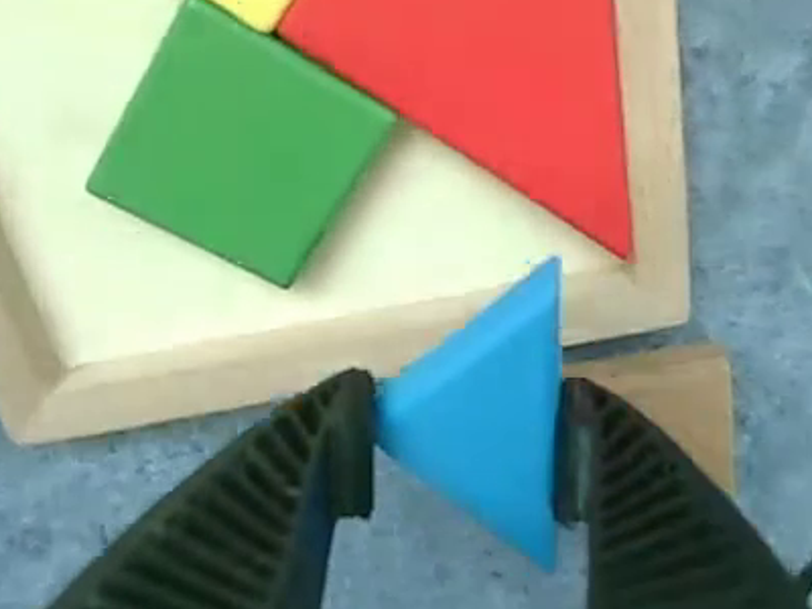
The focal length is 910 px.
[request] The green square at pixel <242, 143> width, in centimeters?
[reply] ~3.4 cm
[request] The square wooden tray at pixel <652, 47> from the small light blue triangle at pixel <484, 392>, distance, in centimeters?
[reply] ~5.7 cm
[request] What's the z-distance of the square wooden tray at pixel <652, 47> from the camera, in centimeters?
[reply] ~13.5 cm
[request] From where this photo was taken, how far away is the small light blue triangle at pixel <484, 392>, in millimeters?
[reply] ~119 mm
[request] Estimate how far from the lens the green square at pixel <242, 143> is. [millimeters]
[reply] ~136 mm
